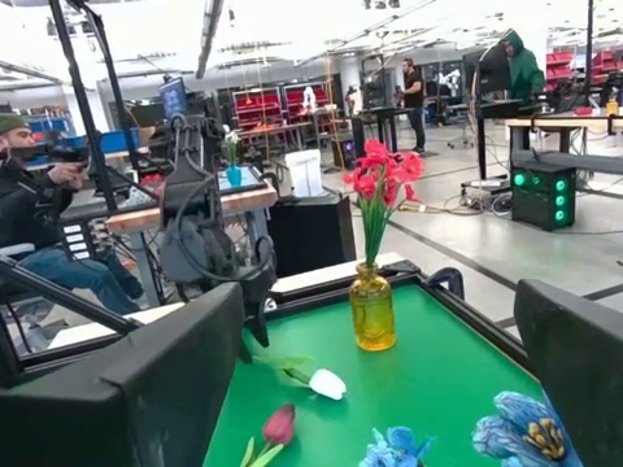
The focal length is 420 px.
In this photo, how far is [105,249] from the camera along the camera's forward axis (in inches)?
82.68

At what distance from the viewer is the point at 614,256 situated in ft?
8.444

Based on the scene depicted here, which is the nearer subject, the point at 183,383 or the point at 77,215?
the point at 183,383

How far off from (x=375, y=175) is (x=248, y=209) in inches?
57.44

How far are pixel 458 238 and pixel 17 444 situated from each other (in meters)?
3.499

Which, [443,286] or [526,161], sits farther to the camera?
[526,161]

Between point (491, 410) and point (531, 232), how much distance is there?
3107mm

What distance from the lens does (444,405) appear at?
0.500 m

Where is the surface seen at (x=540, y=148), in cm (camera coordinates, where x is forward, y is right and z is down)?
(355.0, 199.4, -74.0)

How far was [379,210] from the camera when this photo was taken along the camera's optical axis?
0.568 m

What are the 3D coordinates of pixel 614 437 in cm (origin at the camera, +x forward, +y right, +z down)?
(7.1, 5.3, 3.6)

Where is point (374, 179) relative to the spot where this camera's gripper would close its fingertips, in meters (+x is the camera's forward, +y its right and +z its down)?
(0.442, 0.067, -0.088)

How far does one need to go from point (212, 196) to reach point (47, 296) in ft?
1.090

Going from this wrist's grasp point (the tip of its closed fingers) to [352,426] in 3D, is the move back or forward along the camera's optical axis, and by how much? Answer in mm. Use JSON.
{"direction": "forward", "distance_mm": 385}

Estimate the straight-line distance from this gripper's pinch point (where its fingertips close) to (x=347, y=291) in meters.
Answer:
0.721

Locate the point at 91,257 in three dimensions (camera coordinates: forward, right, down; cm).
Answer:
(208.2, -106.1, 11.6)

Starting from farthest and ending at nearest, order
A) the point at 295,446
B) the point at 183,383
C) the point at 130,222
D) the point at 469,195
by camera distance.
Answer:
the point at 469,195 → the point at 130,222 → the point at 295,446 → the point at 183,383

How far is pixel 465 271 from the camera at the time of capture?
2.736 meters

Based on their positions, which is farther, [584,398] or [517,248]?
[517,248]

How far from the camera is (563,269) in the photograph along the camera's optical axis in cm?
252.8

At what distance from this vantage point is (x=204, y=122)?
707 millimetres

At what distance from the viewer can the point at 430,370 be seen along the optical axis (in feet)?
1.866

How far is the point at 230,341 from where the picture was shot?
3.88 inches

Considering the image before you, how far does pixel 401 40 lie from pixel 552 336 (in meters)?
5.613

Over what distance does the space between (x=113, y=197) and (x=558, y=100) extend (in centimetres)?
347.1

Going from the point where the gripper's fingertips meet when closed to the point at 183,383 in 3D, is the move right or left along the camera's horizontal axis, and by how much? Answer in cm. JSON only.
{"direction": "left", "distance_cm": 3.9}

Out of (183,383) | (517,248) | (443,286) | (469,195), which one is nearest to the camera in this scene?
(183,383)
